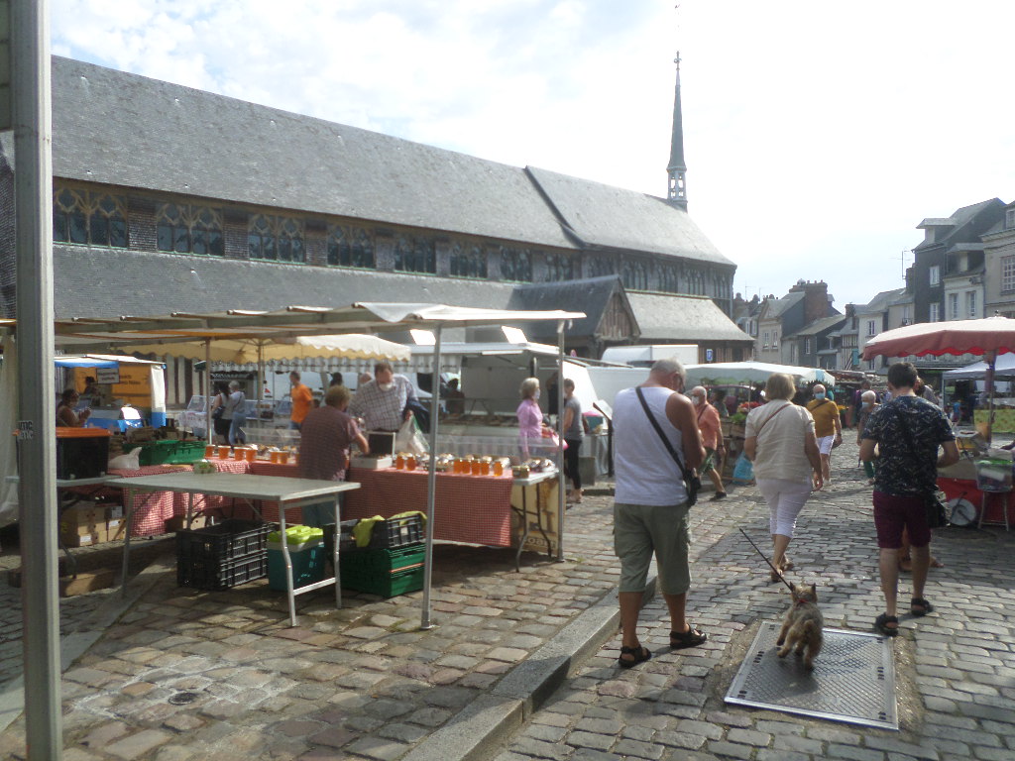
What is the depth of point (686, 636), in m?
4.423
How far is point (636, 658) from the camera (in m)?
4.050
